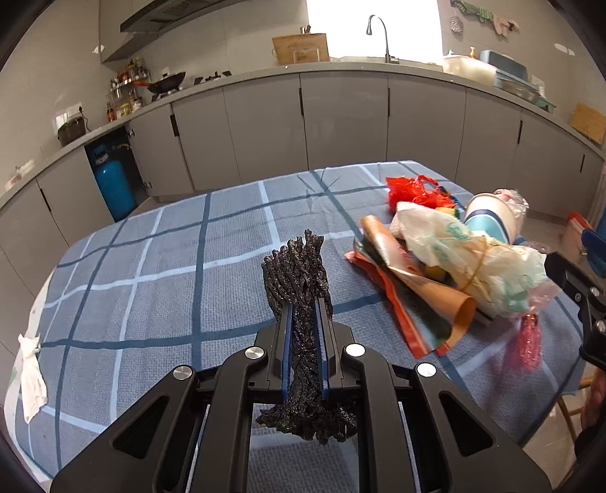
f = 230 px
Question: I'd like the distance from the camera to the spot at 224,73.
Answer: About 1193 mm from the camera.

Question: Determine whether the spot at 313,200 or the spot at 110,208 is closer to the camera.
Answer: The spot at 313,200 is nearer.

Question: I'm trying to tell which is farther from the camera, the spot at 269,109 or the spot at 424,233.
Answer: The spot at 269,109 is further.

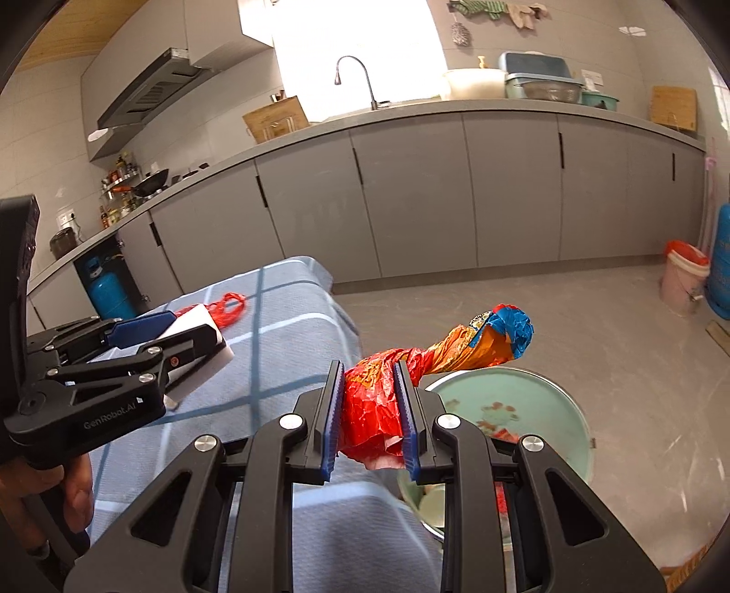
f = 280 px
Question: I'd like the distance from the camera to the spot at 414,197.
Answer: About 1030 mm from the camera.

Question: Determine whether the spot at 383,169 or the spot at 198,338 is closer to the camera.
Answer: The spot at 198,338 is nearer.

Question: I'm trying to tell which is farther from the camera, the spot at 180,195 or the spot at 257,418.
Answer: The spot at 180,195 is further.

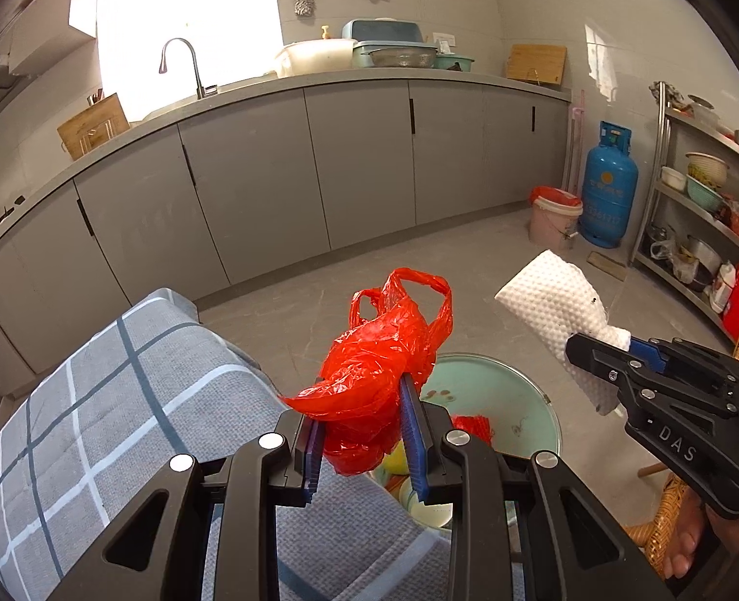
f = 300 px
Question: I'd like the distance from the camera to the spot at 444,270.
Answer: About 1175 mm from the camera.

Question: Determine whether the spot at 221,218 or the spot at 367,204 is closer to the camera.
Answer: The spot at 221,218 is nearer.

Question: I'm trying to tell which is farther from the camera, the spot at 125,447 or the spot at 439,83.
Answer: The spot at 439,83 is further.

